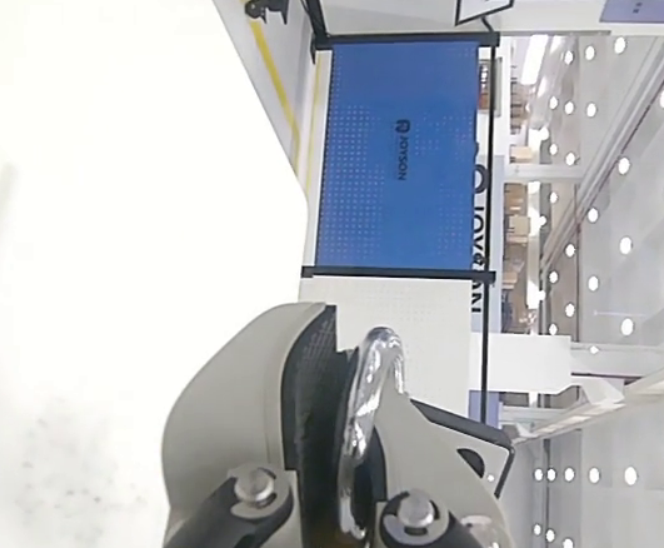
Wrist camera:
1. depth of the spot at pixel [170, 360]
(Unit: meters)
About 0.437 m.
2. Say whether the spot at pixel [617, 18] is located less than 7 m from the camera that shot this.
Yes.
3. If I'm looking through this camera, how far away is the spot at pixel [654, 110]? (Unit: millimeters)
About 6498 mm.
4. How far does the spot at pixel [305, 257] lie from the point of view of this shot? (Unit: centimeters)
About 359.2 cm.
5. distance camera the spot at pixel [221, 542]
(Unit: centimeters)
About 8.2 cm.
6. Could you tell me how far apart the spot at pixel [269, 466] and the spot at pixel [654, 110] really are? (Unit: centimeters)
About 748.6 cm.
